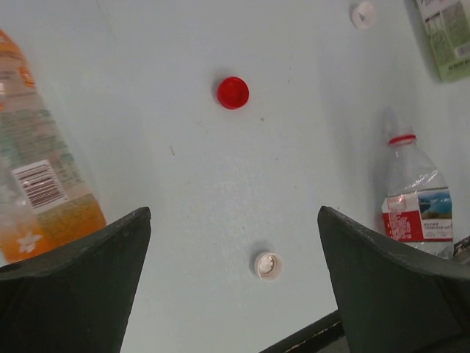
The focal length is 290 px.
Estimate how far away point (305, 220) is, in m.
0.337
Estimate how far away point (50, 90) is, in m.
0.241
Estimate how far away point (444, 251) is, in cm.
33.9
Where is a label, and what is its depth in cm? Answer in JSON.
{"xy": [416, 217], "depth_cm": 34.8}
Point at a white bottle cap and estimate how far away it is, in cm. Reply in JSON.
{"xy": [268, 264], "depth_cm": 31.9}
